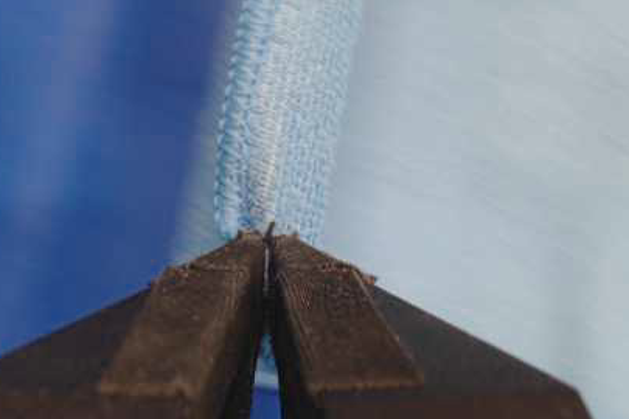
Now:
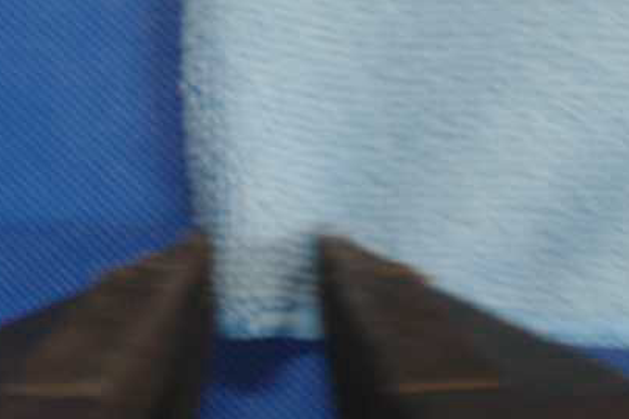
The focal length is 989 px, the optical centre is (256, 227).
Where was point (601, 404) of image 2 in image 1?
on the gripper
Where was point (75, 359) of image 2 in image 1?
on the gripper
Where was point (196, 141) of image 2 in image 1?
moved
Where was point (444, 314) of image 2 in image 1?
on the gripper
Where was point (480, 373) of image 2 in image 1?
on the gripper
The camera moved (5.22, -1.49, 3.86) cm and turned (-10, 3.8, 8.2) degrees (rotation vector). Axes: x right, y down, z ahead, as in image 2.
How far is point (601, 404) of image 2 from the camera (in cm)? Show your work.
Match in image 1: it moves with the camera, so can't triangulate
Estimated depth ≈ 9.2 cm
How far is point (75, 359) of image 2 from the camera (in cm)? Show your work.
Match in image 1: it moves with the camera, so can't triangulate
Estimated depth ≈ 10.3 cm
